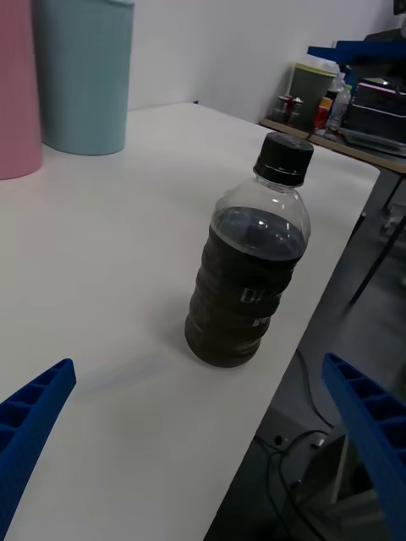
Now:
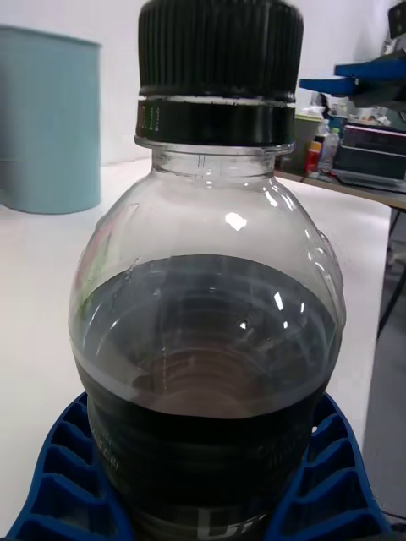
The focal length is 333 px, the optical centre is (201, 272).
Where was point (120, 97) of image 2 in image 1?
[143, 45]
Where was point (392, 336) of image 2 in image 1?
[373, 293]
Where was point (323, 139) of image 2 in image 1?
[336, 94]
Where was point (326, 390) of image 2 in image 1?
[289, 296]
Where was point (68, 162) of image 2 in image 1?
[103, 111]
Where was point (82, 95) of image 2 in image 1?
[118, 52]
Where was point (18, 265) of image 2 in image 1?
[68, 195]
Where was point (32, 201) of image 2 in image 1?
[71, 143]
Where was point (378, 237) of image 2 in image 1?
[359, 196]
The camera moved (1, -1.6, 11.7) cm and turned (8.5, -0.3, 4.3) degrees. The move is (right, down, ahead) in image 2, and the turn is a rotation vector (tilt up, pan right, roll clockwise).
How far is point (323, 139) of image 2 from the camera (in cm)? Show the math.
In image 1: (336, 94)
Lens distortion: small
With the camera's turn undone = (336, 94) rotated by (-8.5, 0.3, -4.3) degrees = (318, 144)
Disparity in x = 318 − 323 = -5 px, too small to triangulate
Estimated depth ≈ 178.7 cm
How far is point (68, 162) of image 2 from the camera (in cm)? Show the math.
In image 1: (103, 111)
Lens distortion: small
With the camera's turn undone = (103, 111) rotated by (-8.5, 0.3, -4.3) degrees = (101, 176)
Disparity in x = 101 − 68 = 33 px
Pixels from centre = 101 − 201 = -100 px
Depth = (focal length × move right − pixels from centre × move ahead) / disparity = (333 × 1 − (-100) × 11.7) / 33 = (333 − (-1170)) / 33 = 1503 / 33 = 45.5 cm
